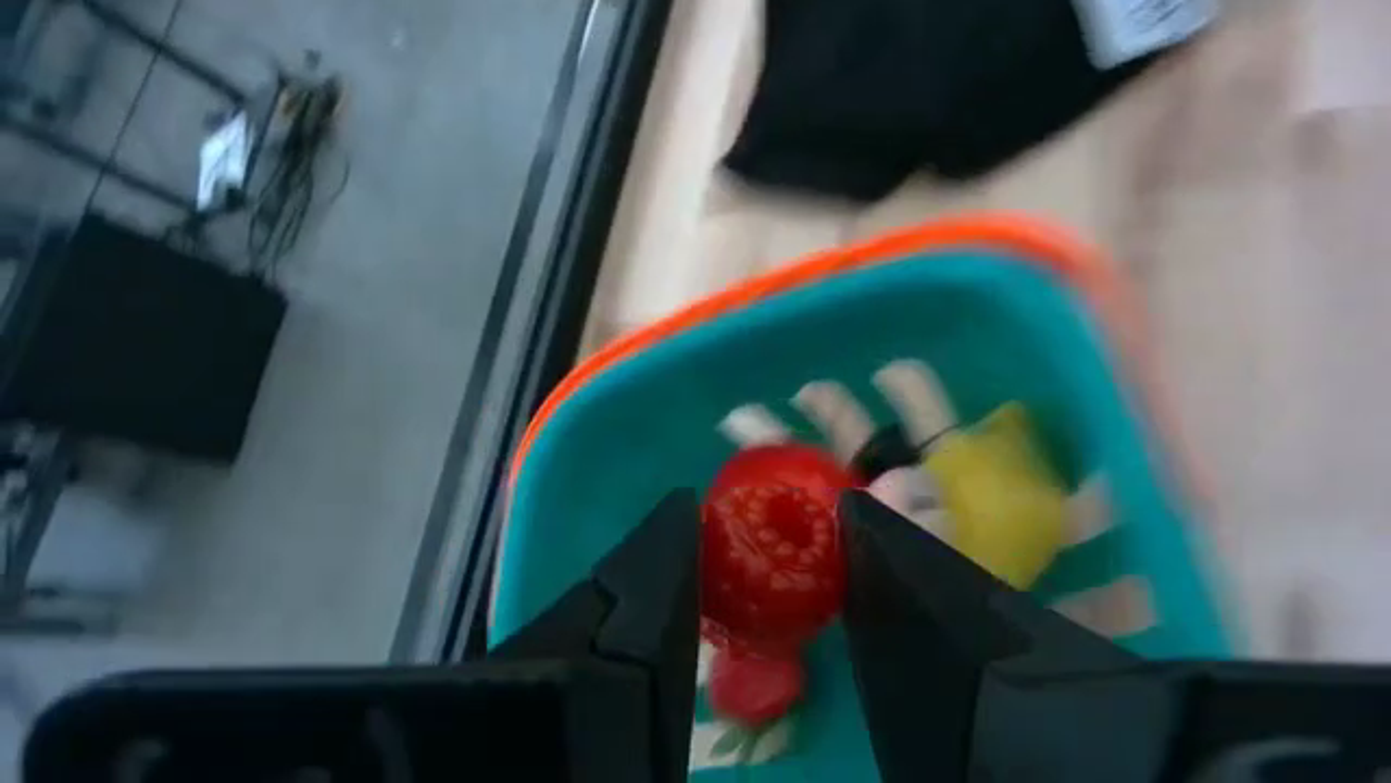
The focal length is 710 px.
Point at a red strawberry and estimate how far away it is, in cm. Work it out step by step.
Pixel: (770, 542)
Edge pixels: (766, 653), (780, 447)
Size in the image = √((780 − 766)² + (653 − 447)²) = 206 px
True size ≈ 3.2 cm
Distance = focal length × true size ÷ size in the image = 710 × 3.2 ÷ 206 = 11.0 cm
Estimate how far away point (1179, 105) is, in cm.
25.4
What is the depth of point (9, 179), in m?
2.186
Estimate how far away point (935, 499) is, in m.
0.205
